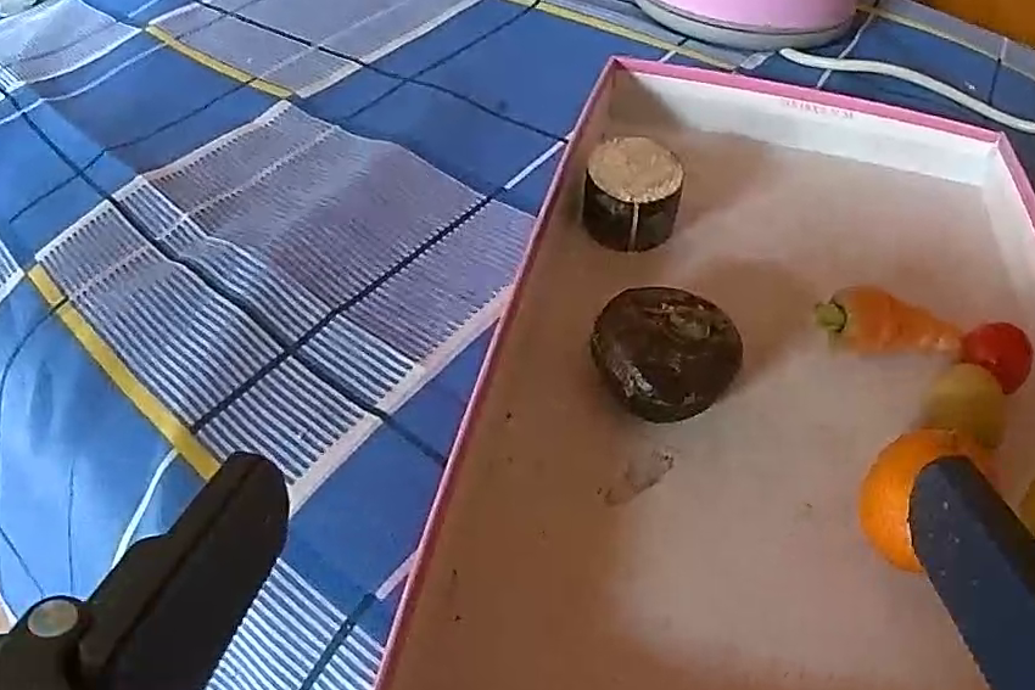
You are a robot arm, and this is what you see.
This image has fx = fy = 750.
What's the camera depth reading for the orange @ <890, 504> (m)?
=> 0.166
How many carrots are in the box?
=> There is one carrot in the box.
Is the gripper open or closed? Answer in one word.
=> Open
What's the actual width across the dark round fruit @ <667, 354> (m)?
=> 0.042
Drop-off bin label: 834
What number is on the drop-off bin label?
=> The drop-off bin label is 834.
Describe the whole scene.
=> A shallow open box with a pink rim sits on a blue checked cloth. Inside it are two dark-skinned pieces, one with a pale cut top, along with a carrot and some red, yellowish and orange round items. Two dark gripper fingers reach in from the bottom of the view, and a pink object and a white cable are near the top.
